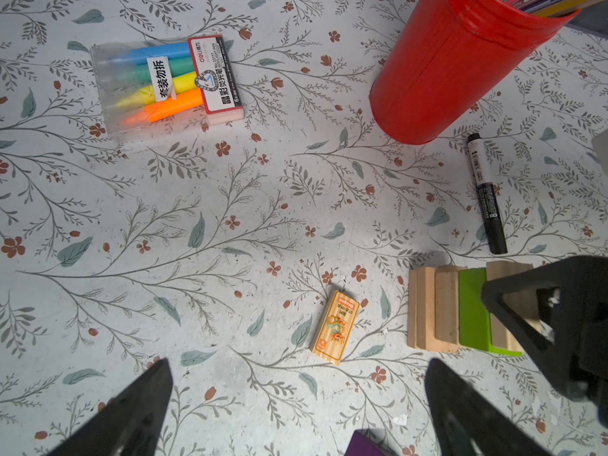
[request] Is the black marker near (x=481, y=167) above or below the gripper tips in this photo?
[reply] above
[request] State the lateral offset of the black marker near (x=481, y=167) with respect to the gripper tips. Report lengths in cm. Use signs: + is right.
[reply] 23.2
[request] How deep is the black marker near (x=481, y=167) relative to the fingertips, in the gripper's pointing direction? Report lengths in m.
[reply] 0.254
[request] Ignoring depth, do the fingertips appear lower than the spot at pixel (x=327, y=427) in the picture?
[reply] no
